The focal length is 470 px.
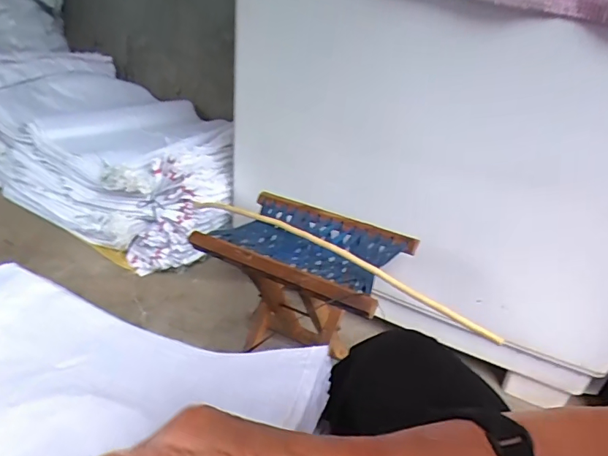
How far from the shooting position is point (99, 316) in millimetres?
526

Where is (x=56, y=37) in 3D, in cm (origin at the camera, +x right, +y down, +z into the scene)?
(-100.6, -77.4, 190.3)

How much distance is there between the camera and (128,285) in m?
1.091

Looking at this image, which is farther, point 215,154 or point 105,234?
point 105,234

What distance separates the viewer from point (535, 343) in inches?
35.84

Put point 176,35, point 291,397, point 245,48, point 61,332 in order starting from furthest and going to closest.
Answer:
point 176,35 > point 245,48 > point 61,332 > point 291,397

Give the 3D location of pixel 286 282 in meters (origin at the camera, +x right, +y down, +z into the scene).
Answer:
(-0.026, 0.078, 0.669)

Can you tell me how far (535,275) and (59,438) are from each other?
2.623 ft

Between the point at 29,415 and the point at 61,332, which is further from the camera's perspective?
the point at 61,332

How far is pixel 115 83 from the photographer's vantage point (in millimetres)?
1617

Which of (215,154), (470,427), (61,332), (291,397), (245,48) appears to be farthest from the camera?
(215,154)

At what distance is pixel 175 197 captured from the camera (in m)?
1.020

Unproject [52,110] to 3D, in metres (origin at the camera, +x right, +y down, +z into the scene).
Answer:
(-0.791, -0.368, 1.470)

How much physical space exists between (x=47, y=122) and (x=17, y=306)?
97.5 cm

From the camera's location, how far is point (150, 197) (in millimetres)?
1046

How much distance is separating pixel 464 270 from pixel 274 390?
0.532m

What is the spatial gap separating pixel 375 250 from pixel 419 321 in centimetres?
19.9

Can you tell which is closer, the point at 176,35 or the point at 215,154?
the point at 215,154

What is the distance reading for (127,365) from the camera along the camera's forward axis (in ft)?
1.534

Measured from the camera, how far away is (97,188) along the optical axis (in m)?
1.148

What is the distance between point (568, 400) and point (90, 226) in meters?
1.133

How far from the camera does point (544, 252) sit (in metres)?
0.859

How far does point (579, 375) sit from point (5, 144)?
5.175 ft
